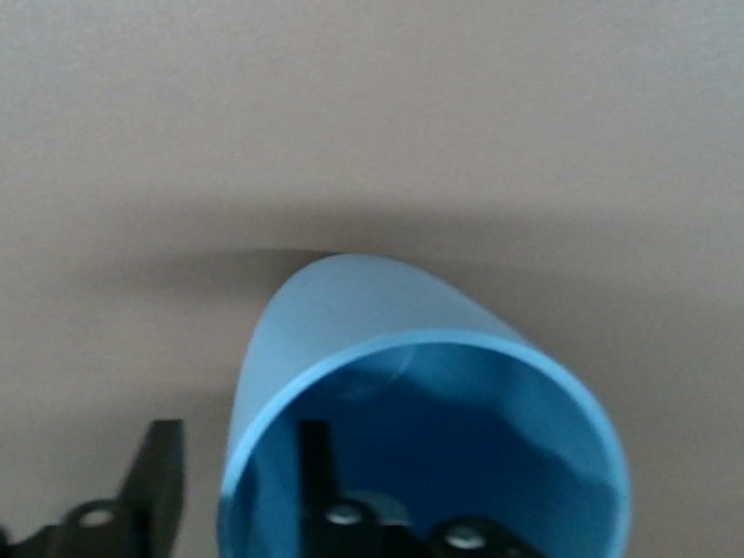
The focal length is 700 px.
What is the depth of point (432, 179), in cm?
21.7
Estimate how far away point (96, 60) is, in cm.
20.5
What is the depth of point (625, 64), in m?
0.212
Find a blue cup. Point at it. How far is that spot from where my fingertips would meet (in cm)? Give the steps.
Where the fingertips would meet: pixel (238, 462), depth ≈ 16.4 cm
Blue cup: pixel (454, 419), depth ≈ 20.0 cm
Forward = object depth − fingertip depth = 20.0 − 16.4 = 3.6 cm
Right of the fingertips ≈ 6.0 cm
Down from the fingertips ≈ 0.1 cm
Distance = √(forward² + right² + down²) = √(3.6² + 6.0² + 0.1²) = 7.0 cm
